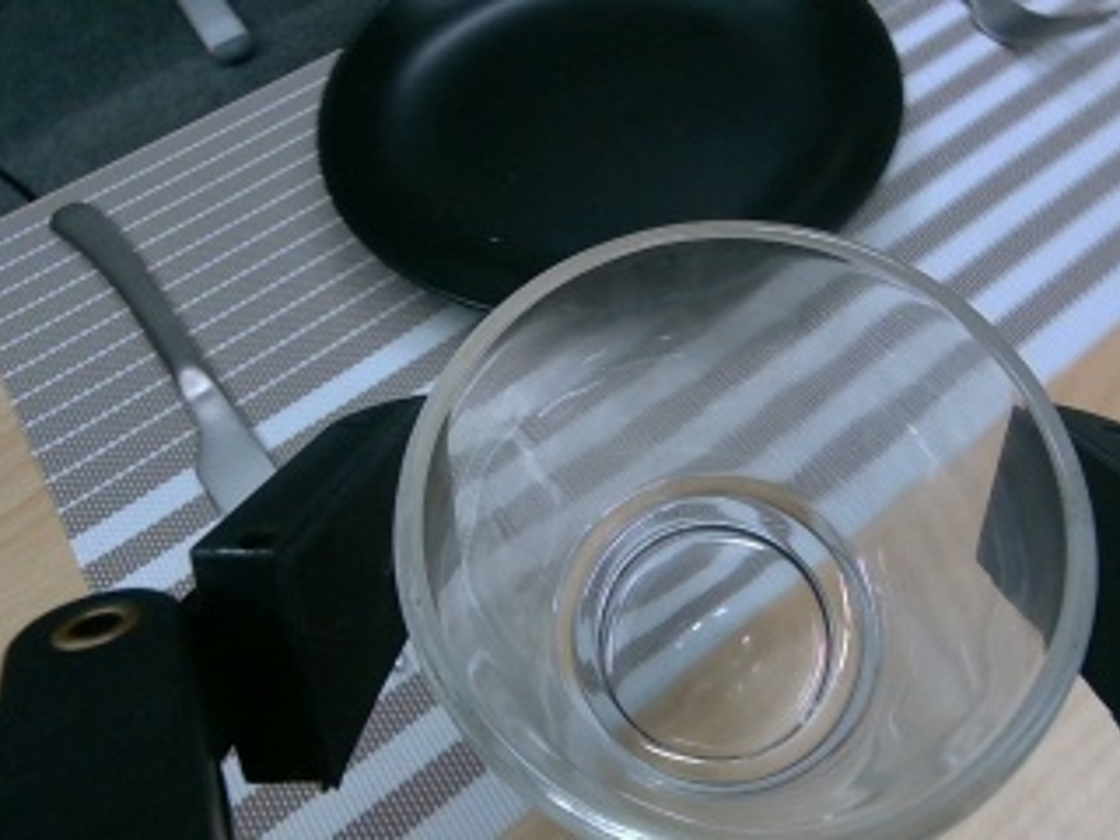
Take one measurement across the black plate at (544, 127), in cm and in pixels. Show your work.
Actual size ≈ 20.1 cm
Edges: (320, 152), (890, 152)
Apparent size = 890 − 320 = 570 px
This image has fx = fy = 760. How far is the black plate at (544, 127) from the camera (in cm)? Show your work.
Depth = focal length × actual size / apparent size = 760 × 20.1 / 570 = 26.8 cm
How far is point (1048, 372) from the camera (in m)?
0.246
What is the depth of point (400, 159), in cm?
28.5
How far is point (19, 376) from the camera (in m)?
0.266
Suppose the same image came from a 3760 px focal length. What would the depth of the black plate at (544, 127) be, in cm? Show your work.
Depth = focal length × actual size / apparent size = 3760 × 20.1 / 570 = 132.6 cm
